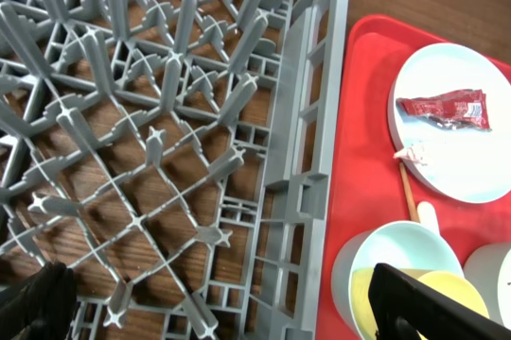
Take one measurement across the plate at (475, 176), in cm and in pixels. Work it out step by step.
True size ≈ 17.9 cm
Edges: (456, 44), (456, 198)
Size in the image = 198 - 44 = 154 px
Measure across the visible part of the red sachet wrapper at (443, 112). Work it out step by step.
True size ≈ 3.8 cm
Edges: (443, 93), (443, 127)
Size in the image = 127 - 93 = 34 px
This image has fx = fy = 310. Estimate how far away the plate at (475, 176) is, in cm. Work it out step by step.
Depth = focal length · true size / size in the image = 310 · 17.9 / 154 = 36.0 cm
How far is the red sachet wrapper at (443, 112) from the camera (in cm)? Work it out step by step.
Depth = focal length · true size / size in the image = 310 · 3.8 / 34 = 34.6 cm
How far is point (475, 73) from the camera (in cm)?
36.5
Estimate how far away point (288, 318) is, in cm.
19.3
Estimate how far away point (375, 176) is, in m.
0.32
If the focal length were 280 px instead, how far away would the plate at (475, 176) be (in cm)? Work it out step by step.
Depth = focal length · true size / size in the image = 280 · 17.9 / 154 = 32.5 cm
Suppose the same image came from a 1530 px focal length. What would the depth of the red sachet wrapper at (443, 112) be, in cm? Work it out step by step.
Depth = focal length · true size / size in the image = 1530 · 3.8 / 34 = 171.0 cm
